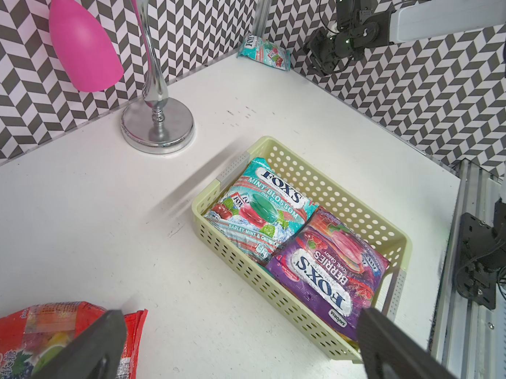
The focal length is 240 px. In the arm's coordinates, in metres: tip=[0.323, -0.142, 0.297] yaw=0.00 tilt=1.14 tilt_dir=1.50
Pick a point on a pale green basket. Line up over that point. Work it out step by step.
Pale green basket: pixel (237, 262)
Spot straight below the gripper: (193, 360)
Offset right in the picture ≈ 0.054 m
Offset up in the picture ≈ 0.108 m
Picture right, in the arm's axes = (cos(yaw), sin(yaw)) = (cos(0.00), sin(0.00)) = (1.000, 0.000)
Picture up, in the arm's axes = (-sin(yaw), cos(yaw)) = (0.000, 1.000)
Move = offset right * picture right + offset up * picture up = 0.054 * (1.000, 0.000) + 0.108 * (0.000, 1.000) = (0.054, 0.108) m
Target = tip + move = (0.323, -0.142) + (0.054, 0.108) = (0.377, -0.034) m
Length of the move = sqrt(0.054^2 + 0.108^2) = 0.121 m
Lined up before moving (within 0.02 m)? 0.121 >= 0.02, so no
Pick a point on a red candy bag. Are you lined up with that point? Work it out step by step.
Red candy bag: pixel (10, 338)
Spot straight below the gripper: (193, 360)
Offset right in the picture ≈ -0.192 m
Offset up in the picture ≈ 0.013 m
Picture right, in the arm's axes = (cos(yaw), sin(yaw)) = (cos(0.00), sin(0.00)) = (1.000, 0.000)
Picture up, in the arm's axes = (-sin(yaw), cos(yaw)) = (0.000, 1.000)
Move = offset right * picture right + offset up * picture up = -0.192 * (1.000, 0.000) + 0.013 * (0.000, 1.000) = (-0.192, 0.013) m
Target = tip + move = (0.323, -0.142) + (-0.192, 0.013) = (0.131, -0.129) m
Length of the move = sqrt((-0.192)^2 + 0.013^2) = 0.192 m
Lined up (within 0.02 m)? 0.192 >= 0.02, so no
